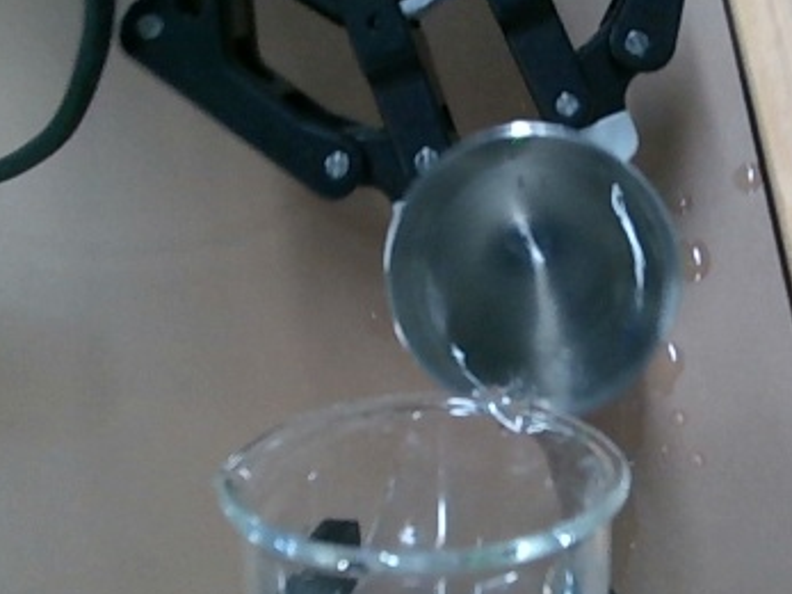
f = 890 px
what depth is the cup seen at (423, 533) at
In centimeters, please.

Roughly 15.4 centimeters

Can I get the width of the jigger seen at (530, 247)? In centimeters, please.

Roughly 5.4 centimeters

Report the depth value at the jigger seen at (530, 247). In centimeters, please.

Roughly 16.0 centimeters

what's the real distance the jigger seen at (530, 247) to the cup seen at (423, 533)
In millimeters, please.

Roughly 54 millimeters

